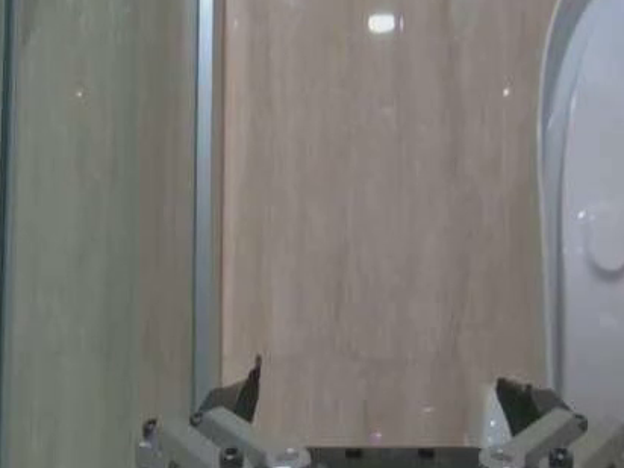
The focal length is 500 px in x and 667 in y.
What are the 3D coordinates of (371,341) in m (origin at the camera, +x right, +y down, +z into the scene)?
(0.091, 0.124, 0.742)

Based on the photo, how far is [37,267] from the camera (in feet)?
2.546

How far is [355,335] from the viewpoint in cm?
74.7

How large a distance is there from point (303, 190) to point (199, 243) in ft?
0.552

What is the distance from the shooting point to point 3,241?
803 mm

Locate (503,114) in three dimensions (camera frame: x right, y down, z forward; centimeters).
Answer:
(29.3, -13.7, 72.9)

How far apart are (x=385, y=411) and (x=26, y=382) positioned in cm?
53.0

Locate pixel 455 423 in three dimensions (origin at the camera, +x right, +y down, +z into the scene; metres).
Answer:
(0.212, 0.212, 0.713)

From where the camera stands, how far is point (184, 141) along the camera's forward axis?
2.457 feet

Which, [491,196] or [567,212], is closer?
[567,212]

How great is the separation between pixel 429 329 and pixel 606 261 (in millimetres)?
388

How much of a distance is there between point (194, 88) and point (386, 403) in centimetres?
45.7

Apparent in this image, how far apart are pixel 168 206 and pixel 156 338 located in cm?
14.2

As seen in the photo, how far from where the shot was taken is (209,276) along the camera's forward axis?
0.741 metres

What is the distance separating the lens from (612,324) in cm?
34.9

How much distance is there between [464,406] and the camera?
0.712 m

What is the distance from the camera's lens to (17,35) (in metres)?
0.819

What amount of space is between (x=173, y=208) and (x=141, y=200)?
0.145 ft

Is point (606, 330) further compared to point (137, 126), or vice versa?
point (137, 126)

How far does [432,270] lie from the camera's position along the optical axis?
0.734 meters

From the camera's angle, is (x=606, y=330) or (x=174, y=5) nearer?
(x=606, y=330)
